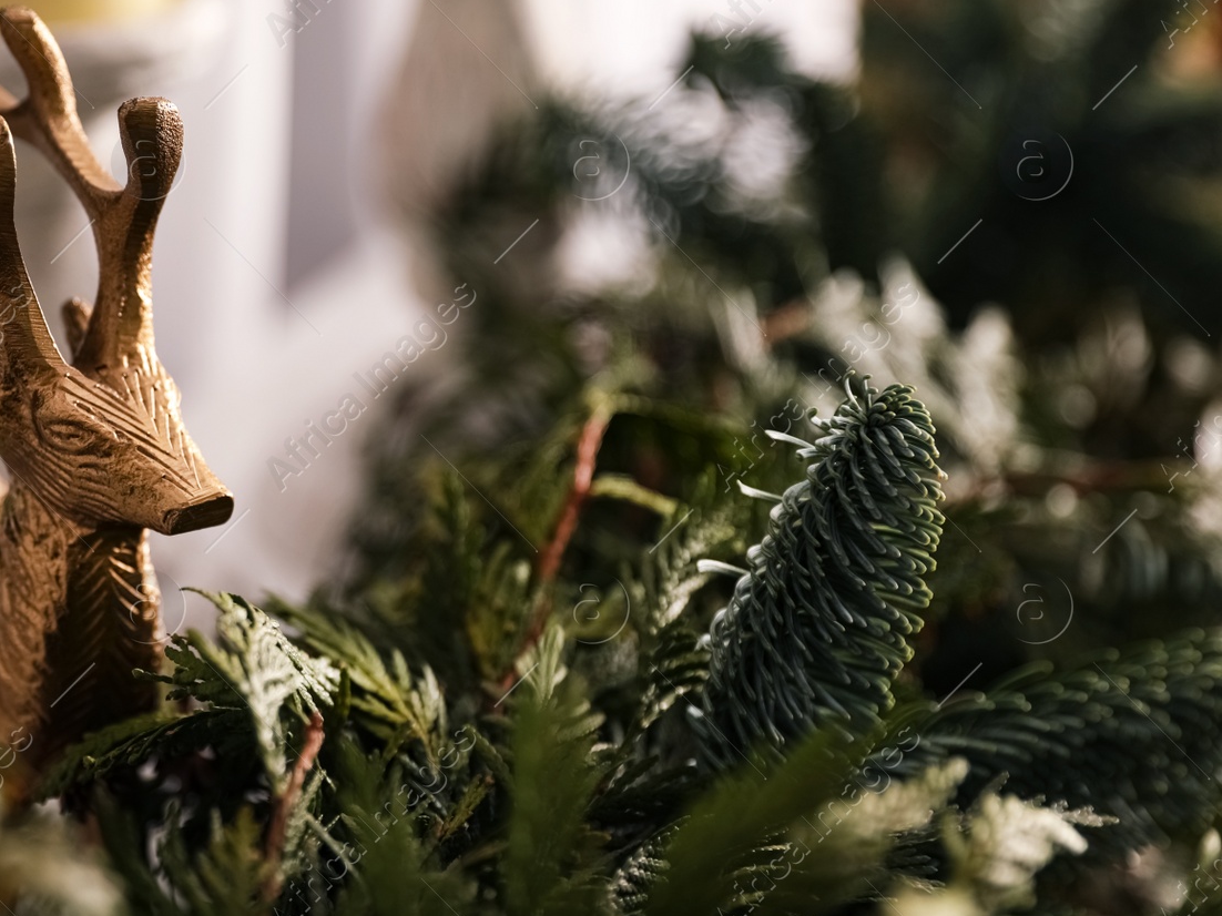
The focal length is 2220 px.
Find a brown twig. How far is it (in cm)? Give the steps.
Pixel: (564, 530)
Endpoints: (508, 690), (603, 406)
Apparent span = sqrt((603 - 508)^2 + (690 - 406)^2) = 299 px
Real span ≈ 6.1 cm
Distance from the camera = focal length * real span / apparent span = 2220 * 6.1 / 299 = 45.3 cm
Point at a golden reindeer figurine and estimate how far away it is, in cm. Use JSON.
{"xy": [24, 403], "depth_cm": 41.2}
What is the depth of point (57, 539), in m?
0.420
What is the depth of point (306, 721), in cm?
39.0
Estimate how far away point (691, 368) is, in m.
0.578
